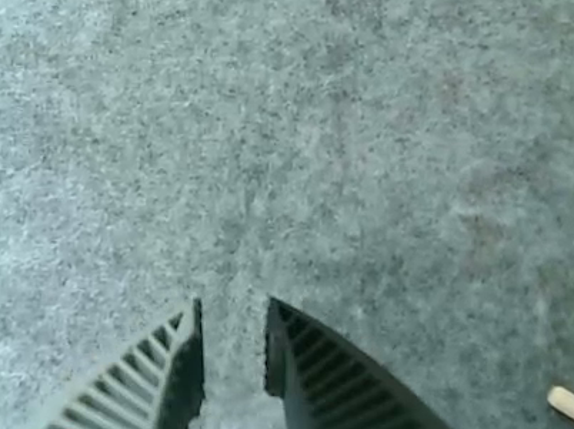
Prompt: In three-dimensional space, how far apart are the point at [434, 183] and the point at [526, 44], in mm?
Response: 50

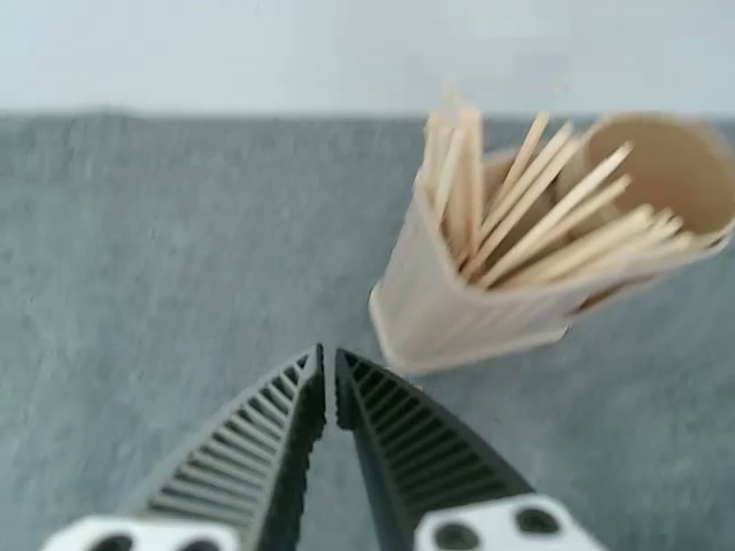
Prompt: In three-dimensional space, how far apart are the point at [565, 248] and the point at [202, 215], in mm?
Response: 265

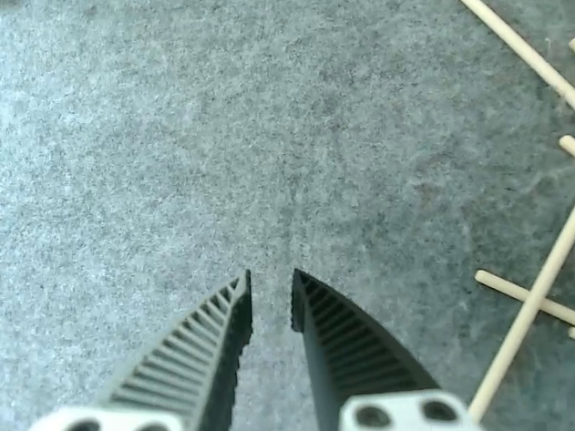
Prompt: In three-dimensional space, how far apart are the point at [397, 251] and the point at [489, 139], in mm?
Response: 68

